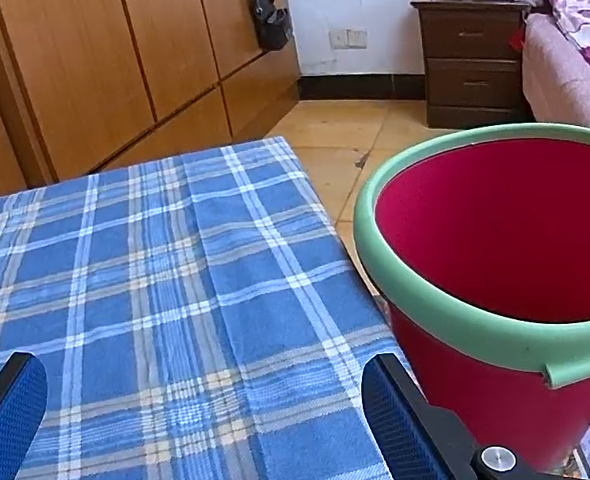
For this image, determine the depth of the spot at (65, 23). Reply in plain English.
The distance between the camera and the spot at (65, 23) comes out to 93.0cm.

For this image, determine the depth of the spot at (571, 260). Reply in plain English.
The distance between the camera and the spot at (571, 260) comes out to 40.6cm.

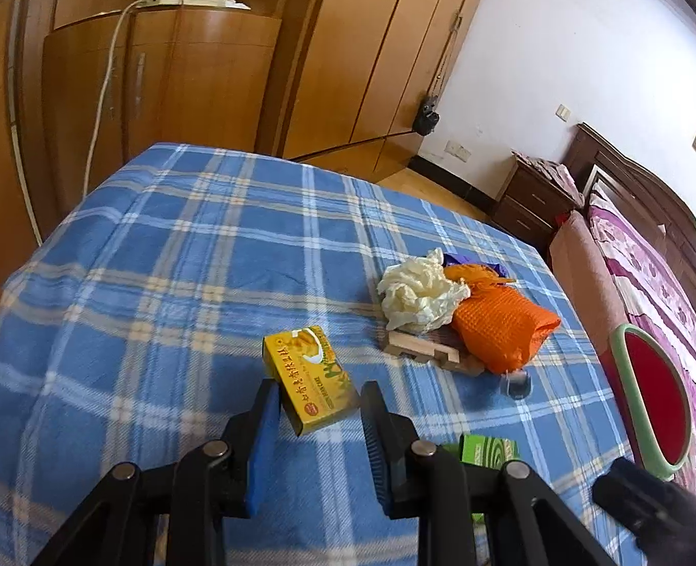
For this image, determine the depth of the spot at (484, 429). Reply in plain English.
The distance between the camera and the spot at (484, 429) comes out to 17.3cm.

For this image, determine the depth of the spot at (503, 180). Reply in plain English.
The distance between the camera and the spot at (503, 180) comes out to 192.5cm.

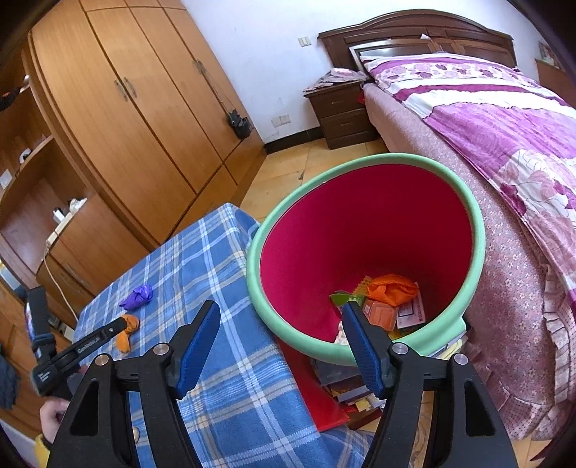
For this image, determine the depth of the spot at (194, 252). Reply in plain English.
The distance between the camera and the spot at (194, 252) comes out to 35.9cm.

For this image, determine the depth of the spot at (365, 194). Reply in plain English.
The distance between the camera and the spot at (365, 194) comes out to 29.0cm.

